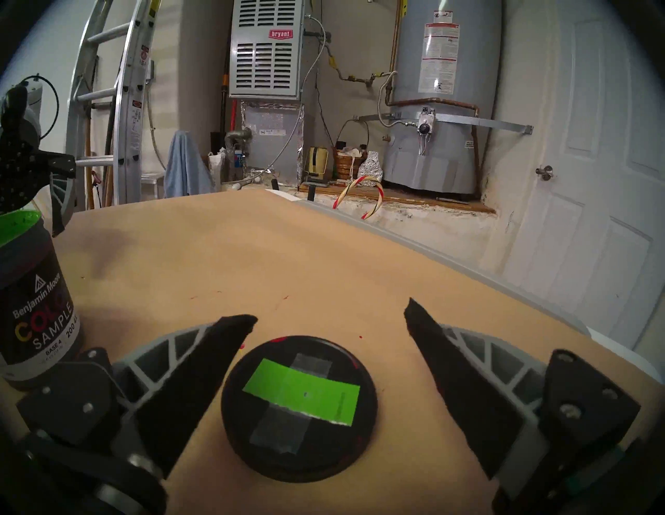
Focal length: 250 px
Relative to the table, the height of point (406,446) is 0 in.
